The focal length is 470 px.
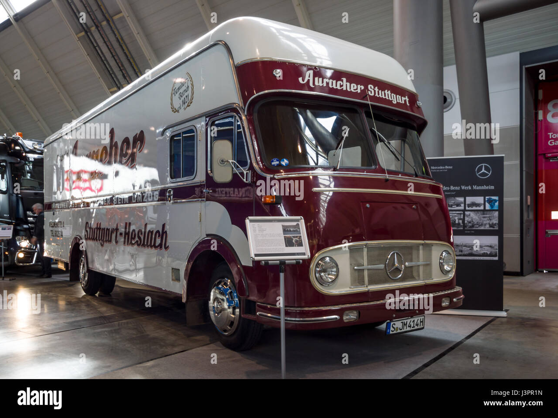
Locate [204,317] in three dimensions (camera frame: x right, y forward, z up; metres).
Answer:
(-0.84, 5.29, -1.23)

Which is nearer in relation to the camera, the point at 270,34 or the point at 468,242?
the point at 270,34

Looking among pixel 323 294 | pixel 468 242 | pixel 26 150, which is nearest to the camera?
pixel 323 294

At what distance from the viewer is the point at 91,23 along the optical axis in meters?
16.3

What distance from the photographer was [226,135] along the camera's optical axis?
15.1 ft

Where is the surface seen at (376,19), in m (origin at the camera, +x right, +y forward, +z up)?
(2.49, 11.98, 4.85)

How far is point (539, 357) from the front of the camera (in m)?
4.74

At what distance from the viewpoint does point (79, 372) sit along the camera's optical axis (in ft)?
14.1

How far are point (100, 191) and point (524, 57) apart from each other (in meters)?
9.96

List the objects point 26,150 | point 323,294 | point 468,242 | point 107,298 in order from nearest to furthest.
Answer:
1. point 323,294
2. point 468,242
3. point 107,298
4. point 26,150

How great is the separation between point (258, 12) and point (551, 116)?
8.28 meters

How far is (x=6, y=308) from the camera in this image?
740cm

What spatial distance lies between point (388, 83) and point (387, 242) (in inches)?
70.8

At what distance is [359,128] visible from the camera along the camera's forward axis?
4.60 m

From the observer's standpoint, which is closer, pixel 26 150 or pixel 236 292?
pixel 236 292

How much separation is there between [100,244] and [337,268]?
4.91m

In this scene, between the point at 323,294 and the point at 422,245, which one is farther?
the point at 422,245

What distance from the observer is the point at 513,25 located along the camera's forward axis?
1096 cm

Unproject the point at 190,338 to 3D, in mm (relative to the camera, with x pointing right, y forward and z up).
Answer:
(-1041, 5518, -1523)

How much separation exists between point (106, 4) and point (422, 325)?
15.5 metres

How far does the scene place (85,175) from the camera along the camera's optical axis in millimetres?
8164

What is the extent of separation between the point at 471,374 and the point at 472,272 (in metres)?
2.72

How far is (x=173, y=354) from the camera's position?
485 centimetres
